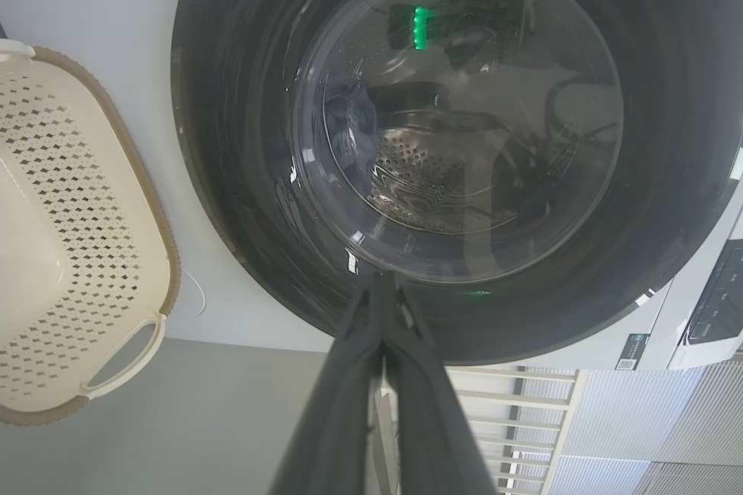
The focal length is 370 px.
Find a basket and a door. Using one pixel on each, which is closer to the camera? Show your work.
Basket: pixel (25, 224), depth ≈ 38.7 cm
Door: pixel (672, 179), depth ≈ 27.6 cm
Comparison: 27.6 < 38.7
Closer: door
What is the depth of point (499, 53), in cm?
30.7
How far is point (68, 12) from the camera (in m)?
0.326
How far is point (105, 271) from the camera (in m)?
0.421
